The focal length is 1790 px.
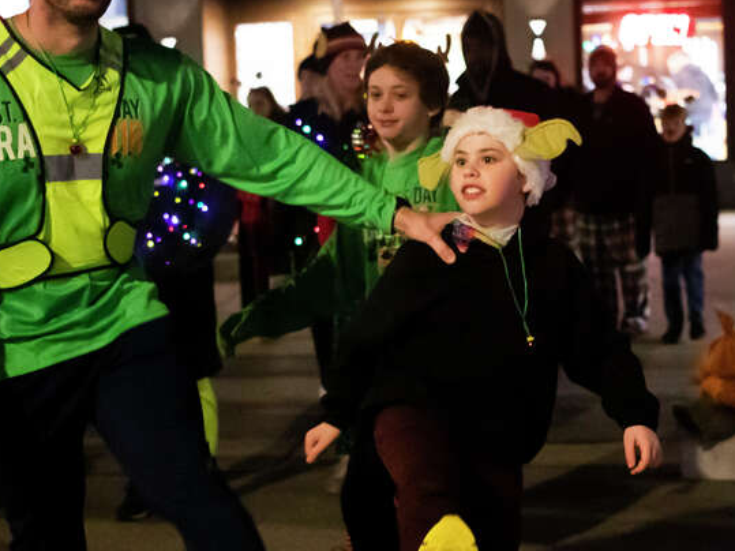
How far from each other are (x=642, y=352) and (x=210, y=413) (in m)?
7.70

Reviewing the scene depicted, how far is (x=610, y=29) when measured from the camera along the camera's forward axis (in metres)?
28.2

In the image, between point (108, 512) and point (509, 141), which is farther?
point (108, 512)

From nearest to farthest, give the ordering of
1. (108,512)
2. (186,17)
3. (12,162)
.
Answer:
(12,162) < (108,512) < (186,17)

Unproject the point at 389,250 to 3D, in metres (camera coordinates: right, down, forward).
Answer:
(0.07, -0.08, 5.95)

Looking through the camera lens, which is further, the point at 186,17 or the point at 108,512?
the point at 186,17

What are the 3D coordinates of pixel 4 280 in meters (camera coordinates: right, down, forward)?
(-0.84, 0.01, 4.23)

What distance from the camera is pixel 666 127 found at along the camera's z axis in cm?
1383

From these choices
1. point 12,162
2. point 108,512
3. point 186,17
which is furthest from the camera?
point 186,17

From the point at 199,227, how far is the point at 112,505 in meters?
1.83

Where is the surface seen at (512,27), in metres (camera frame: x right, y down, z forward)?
(2.27, -3.88, 28.03)

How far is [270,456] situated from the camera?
9.46 meters

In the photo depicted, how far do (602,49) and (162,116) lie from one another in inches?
377

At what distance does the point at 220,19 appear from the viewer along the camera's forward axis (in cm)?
2970

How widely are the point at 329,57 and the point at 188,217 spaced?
1.44 meters

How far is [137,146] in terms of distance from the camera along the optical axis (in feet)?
14.3

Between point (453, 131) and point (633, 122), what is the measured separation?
28.2 ft

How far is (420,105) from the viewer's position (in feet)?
19.0

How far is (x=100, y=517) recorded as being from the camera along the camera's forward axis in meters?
8.14

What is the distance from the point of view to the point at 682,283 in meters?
14.5

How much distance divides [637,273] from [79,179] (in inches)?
384

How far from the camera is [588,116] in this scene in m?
11.6

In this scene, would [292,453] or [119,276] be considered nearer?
[119,276]
